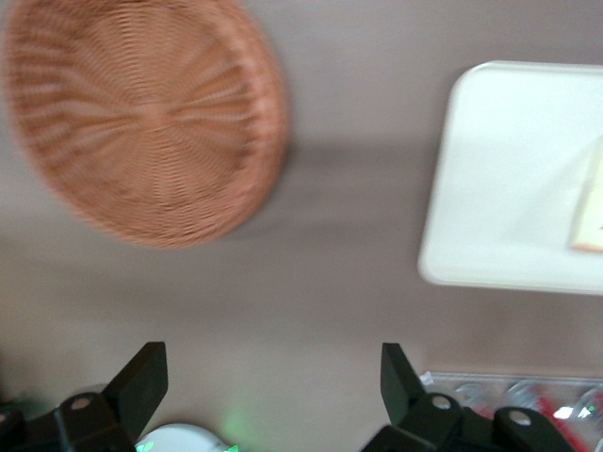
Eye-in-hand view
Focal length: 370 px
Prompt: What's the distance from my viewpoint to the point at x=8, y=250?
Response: approximately 20 inches

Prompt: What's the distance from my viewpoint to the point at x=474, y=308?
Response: approximately 20 inches

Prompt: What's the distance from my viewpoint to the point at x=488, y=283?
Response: approximately 19 inches

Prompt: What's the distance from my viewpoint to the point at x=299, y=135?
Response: approximately 17 inches

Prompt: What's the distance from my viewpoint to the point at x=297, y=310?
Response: approximately 20 inches

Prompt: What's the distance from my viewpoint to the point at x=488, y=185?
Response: approximately 17 inches

